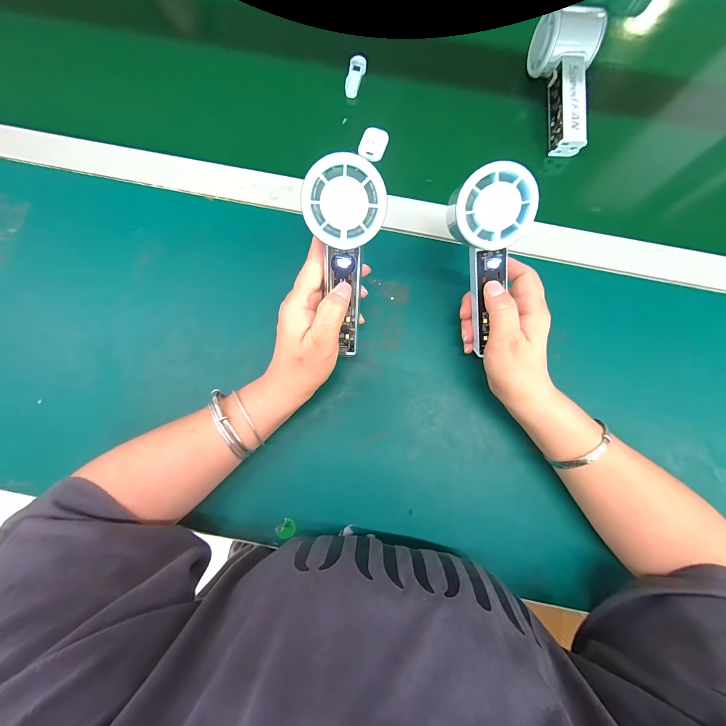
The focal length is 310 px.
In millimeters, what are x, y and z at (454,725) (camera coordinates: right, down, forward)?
(48, 192, 165)

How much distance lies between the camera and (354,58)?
14.90 inches

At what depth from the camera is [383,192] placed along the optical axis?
0.212 metres

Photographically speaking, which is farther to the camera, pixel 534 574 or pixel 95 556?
pixel 534 574

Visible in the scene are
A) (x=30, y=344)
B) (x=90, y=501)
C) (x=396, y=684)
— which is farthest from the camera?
(x=30, y=344)

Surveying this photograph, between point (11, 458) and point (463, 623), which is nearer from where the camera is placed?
point (463, 623)

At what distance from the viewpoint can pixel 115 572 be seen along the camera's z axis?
0.200 meters

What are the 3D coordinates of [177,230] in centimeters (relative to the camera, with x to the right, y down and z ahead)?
(-21.0, -15.0, 35.3)

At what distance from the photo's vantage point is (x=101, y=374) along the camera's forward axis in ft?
1.083

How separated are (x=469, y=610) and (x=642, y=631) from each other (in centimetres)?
13.3

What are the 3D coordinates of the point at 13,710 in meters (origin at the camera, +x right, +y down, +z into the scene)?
(-0.141, 0.140, 0.126)

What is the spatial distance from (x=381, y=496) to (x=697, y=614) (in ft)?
0.786

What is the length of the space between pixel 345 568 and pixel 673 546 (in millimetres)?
256

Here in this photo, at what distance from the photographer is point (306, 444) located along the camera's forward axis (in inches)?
12.62

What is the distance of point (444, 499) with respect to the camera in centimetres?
31.3

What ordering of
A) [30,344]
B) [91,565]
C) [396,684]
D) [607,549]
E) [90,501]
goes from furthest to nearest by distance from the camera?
[30,344] → [607,549] → [90,501] → [91,565] → [396,684]

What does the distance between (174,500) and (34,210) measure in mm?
368

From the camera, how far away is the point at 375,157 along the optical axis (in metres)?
0.371

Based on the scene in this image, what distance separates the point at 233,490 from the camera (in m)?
0.309

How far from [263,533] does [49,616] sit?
0.160 m

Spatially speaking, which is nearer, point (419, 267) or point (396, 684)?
point (396, 684)

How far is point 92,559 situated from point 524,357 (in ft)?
1.088

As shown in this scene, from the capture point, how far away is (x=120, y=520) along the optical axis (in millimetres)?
242
